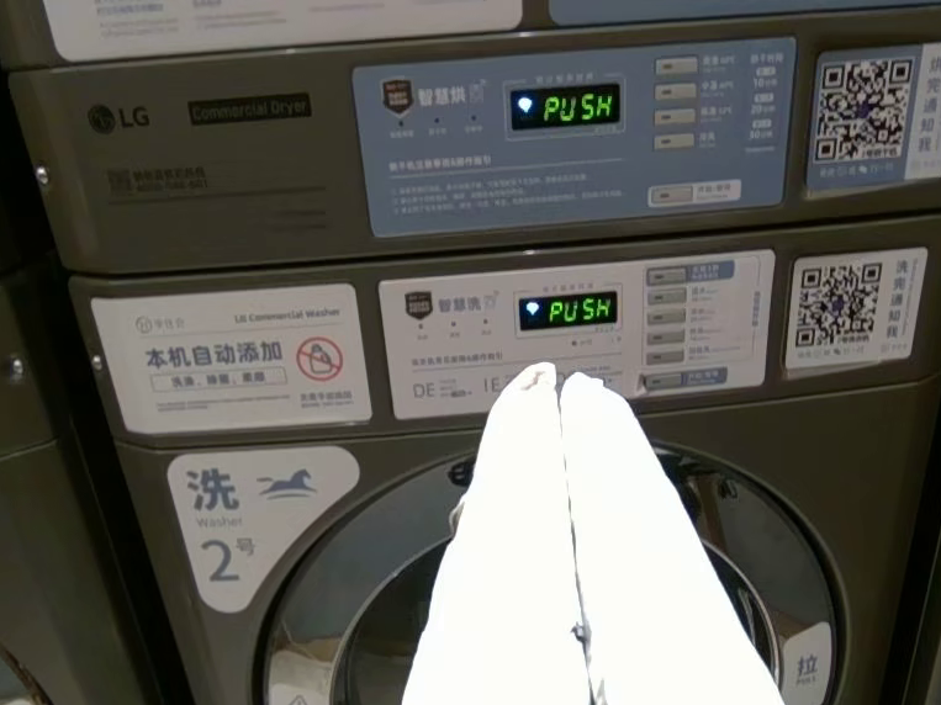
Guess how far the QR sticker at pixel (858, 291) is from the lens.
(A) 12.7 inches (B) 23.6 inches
(B)
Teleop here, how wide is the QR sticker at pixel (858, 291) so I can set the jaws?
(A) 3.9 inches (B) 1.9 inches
(A)
